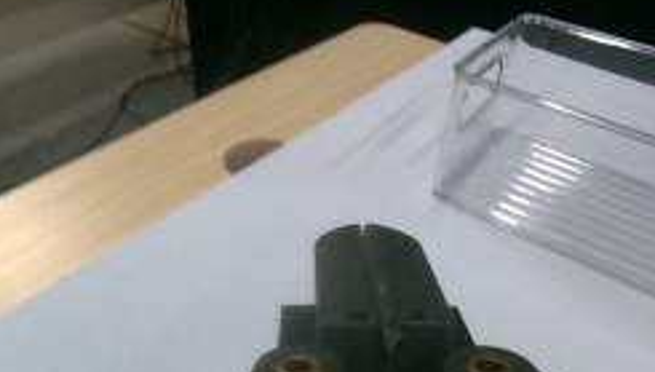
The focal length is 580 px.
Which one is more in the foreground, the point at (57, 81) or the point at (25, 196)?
The point at (25, 196)
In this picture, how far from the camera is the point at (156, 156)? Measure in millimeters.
Around 366 mm
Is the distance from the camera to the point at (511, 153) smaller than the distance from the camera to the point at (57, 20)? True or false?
True
